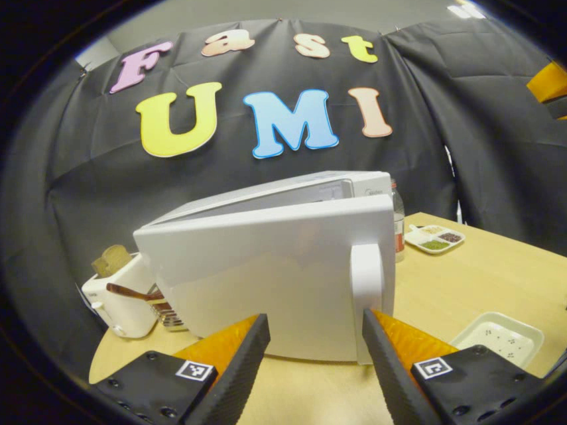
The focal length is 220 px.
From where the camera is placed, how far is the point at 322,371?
0.738 ft

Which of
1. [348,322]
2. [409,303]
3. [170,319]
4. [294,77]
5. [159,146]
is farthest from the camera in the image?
[294,77]

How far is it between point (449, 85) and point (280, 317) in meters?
1.33

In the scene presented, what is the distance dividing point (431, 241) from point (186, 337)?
2.312ft

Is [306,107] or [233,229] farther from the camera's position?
[306,107]

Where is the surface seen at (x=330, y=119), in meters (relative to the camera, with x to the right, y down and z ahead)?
(0.190, -0.465, 0.824)

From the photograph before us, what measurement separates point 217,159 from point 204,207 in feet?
1.54

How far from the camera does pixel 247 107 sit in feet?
2.43

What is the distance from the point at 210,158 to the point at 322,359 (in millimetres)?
733

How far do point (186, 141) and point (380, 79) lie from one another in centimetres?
104.5

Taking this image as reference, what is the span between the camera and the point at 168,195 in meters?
0.66

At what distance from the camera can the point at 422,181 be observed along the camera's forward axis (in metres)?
0.91

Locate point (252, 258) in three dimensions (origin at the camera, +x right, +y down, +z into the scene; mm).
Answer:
(-30, 49, 196)

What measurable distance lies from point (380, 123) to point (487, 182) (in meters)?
0.60

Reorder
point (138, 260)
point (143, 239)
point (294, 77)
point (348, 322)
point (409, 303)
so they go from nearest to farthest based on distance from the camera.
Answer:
point (348, 322) < point (143, 239) < point (409, 303) < point (138, 260) < point (294, 77)

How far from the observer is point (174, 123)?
0.66m

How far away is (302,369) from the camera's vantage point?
0.774 ft

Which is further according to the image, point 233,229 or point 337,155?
point 337,155

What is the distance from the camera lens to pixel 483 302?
22.5 centimetres

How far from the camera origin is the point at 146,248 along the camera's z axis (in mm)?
263

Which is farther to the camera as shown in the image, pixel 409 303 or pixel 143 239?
pixel 409 303

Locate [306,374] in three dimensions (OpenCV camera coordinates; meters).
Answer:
(0.023, 0.269, 0.224)

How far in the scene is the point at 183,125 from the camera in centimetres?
67.2
